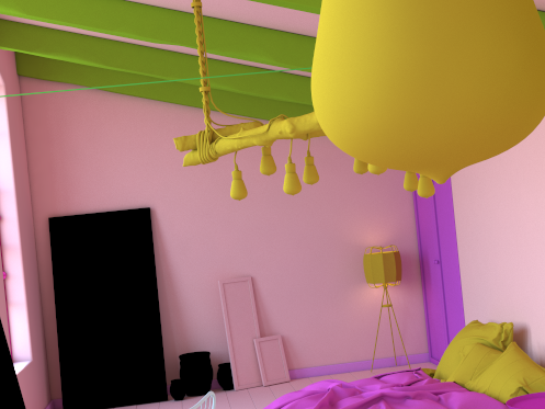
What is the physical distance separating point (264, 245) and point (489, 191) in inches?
137

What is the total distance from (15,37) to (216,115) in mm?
2775

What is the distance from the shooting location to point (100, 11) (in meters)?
7.82

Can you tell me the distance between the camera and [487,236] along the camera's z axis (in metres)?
9.10

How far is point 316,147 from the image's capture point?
38.4 ft

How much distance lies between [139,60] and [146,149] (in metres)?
2.00

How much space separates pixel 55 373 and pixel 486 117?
1143 centimetres

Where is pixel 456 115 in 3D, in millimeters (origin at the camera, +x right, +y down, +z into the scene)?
(69, -33, 361)

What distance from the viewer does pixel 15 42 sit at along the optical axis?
9551 millimetres

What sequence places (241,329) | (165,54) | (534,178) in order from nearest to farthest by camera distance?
(534,178) < (165,54) < (241,329)

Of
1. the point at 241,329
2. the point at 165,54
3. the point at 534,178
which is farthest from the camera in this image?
the point at 241,329

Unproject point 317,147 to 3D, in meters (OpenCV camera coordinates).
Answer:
(0.54, -0.69, 11.70)

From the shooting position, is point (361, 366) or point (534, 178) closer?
point (534, 178)

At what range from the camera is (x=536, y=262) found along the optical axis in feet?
25.9

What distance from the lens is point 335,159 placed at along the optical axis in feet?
38.5

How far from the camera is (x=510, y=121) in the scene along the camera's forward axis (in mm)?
370

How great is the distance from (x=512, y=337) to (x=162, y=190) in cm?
485

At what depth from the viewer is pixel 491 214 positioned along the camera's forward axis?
8.91 m

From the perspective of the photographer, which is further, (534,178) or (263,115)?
(263,115)

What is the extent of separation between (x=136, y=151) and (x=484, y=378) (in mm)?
5385

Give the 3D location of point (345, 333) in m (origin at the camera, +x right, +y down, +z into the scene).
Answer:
(0.89, 1.56, 11.67)

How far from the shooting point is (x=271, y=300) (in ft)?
38.0
